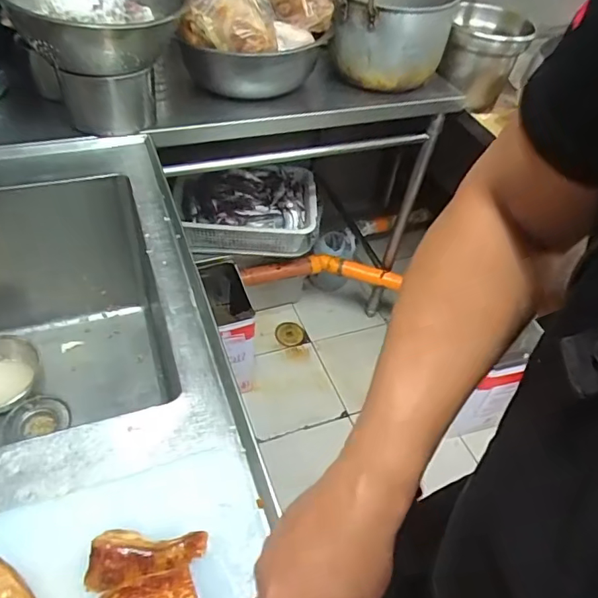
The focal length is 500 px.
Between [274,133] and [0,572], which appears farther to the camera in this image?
[274,133]

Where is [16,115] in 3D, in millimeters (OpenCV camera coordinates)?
(-629, -409, 1096)

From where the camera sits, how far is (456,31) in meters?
1.200

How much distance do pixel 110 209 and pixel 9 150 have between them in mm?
212

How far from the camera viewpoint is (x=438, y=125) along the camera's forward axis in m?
1.277

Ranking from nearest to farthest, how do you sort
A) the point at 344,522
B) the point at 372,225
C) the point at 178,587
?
the point at 344,522 → the point at 178,587 → the point at 372,225

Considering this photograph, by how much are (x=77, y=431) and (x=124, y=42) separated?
0.632m

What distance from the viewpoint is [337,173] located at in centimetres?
178.0

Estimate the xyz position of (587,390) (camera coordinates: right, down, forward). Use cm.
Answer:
(12.2, 3.9, 22.0)

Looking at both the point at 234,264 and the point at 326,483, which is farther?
the point at 234,264

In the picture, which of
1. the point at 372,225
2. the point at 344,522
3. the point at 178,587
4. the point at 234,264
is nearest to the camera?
the point at 344,522

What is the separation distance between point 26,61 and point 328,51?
25.00 inches

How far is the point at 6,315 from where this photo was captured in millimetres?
1066

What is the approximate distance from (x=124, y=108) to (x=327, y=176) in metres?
0.922

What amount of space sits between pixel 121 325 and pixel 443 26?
3.243 feet

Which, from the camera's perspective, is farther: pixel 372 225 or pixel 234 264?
pixel 372 225

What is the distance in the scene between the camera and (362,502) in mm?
344

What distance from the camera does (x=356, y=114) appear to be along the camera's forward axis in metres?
1.151

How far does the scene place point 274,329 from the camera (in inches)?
68.47

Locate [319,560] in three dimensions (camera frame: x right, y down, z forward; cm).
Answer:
(1.3, 17.1, 33.3)

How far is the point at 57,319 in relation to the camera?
3.633ft

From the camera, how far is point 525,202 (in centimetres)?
33.7

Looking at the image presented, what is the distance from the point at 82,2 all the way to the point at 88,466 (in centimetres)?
90.1
